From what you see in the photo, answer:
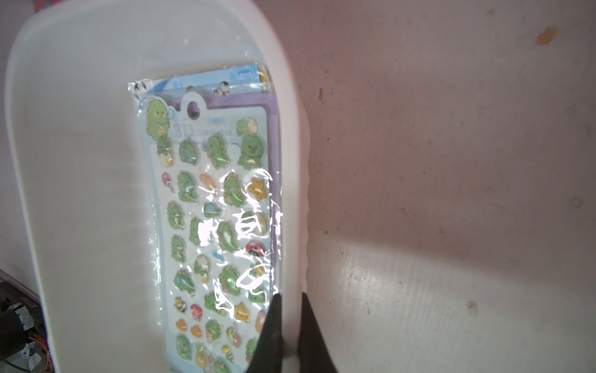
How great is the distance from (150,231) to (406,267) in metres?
0.191

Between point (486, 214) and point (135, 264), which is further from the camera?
point (135, 264)

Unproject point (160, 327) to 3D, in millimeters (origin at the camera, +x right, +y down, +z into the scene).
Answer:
(-108, 112, 177)

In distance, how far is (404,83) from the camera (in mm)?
125

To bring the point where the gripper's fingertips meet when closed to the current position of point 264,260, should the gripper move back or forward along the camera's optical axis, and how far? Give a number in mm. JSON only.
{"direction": "forward", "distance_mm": 38}

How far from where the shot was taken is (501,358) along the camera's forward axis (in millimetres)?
121

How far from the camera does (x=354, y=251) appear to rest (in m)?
0.145

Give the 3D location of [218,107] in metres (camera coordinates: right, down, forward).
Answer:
(-0.040, -0.043, 0.121)

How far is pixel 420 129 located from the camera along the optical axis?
0.124 m

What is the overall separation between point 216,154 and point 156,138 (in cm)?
5.1

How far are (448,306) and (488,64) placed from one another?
5.17 inches

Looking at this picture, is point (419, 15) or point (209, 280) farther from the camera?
point (209, 280)

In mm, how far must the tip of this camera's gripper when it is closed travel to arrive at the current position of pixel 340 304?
75

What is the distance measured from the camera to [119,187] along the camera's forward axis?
152mm

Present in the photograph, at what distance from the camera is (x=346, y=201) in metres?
0.144

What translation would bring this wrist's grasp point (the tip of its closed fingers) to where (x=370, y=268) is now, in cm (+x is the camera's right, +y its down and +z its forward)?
(5.6, 0.2, 4.7)

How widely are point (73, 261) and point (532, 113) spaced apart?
0.926 feet

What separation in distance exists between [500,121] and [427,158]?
0.121 ft

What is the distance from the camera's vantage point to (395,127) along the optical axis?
0.423ft

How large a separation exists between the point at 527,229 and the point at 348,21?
15.1 centimetres

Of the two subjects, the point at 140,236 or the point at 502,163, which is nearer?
the point at 502,163

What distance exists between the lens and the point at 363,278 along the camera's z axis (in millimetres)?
145

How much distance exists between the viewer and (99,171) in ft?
0.470

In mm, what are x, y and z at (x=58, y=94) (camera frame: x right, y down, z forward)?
(-127, -47, 115)

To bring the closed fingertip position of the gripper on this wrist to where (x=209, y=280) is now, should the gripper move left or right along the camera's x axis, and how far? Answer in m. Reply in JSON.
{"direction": "left", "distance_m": 0.057}
